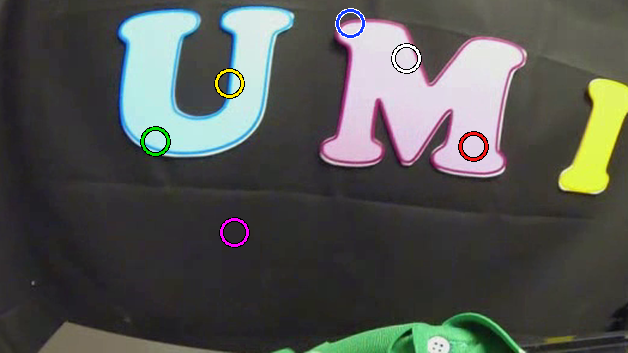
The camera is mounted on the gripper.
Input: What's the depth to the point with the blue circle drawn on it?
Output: Around 66.8 cm
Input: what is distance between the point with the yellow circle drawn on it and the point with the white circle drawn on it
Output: Around 32.2 cm
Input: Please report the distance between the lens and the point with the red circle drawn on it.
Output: Around 72.6 cm
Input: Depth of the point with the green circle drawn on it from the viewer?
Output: Around 71.2 cm
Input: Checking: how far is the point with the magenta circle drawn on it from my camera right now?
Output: Around 77.8 cm
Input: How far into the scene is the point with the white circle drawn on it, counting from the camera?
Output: Around 68.5 cm
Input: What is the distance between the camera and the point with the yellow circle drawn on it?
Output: Around 68.7 cm
